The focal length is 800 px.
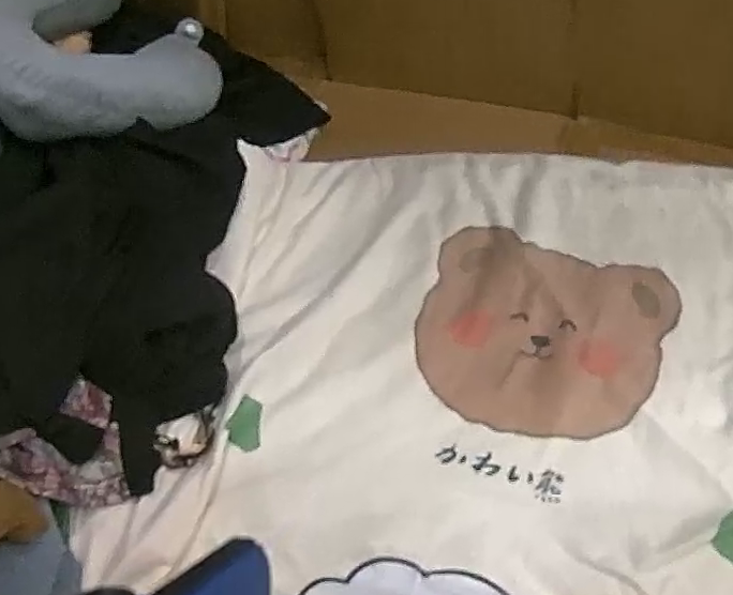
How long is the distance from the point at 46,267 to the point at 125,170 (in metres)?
0.13

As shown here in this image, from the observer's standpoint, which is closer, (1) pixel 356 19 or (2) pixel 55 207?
(2) pixel 55 207

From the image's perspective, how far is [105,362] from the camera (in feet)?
1.99

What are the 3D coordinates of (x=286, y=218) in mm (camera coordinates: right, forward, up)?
(-75, 741, 73)

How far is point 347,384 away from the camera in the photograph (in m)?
0.64

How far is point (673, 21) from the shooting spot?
0.68 metres

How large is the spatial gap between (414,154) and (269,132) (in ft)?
0.50

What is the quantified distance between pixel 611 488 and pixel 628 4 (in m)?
0.45

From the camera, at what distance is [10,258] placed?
60.9 cm

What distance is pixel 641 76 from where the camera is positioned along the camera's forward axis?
0.74 meters

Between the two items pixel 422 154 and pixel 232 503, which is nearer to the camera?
pixel 232 503

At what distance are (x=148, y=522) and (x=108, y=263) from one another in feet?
0.68

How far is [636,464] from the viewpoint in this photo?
1.808ft

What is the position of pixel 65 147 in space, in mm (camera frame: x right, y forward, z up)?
(-286, 707, 143)

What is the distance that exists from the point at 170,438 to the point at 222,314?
10.9 centimetres

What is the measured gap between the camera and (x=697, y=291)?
0.64 metres

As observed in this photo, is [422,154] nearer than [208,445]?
No

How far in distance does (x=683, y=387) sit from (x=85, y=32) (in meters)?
0.72

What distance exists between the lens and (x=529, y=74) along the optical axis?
0.80 metres

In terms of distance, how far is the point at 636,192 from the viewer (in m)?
0.71

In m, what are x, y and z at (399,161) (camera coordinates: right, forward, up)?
(0.030, 0.787, 0.135)
